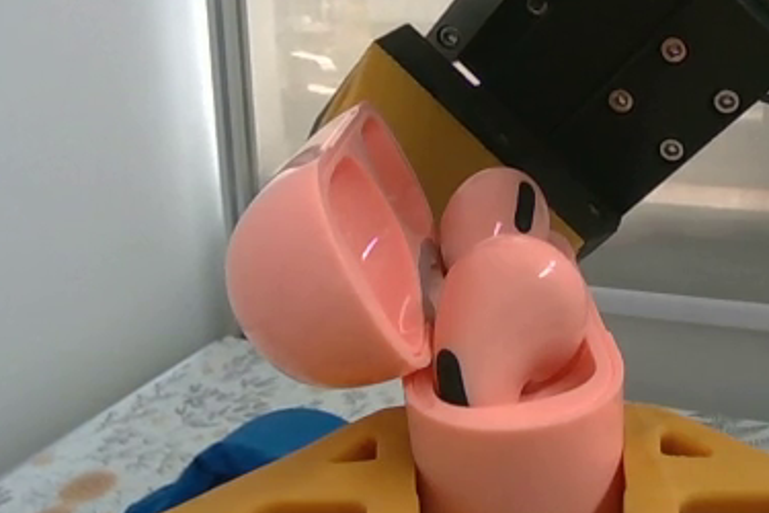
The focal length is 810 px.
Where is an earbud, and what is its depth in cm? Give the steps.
Location: (511, 308)
Edges: (435, 320), (587, 320)
Size in pixels = 587 − 435 = 152 px
Real size ≈ 1.4 cm
Depth = focal length × real size ÷ size in pixels = 810 × 1.4 ÷ 152 = 7.5 cm
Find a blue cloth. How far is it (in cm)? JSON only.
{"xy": [265, 440], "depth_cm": 59.4}
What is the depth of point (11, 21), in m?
0.66
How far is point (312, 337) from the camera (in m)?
0.07
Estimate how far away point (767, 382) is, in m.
0.82
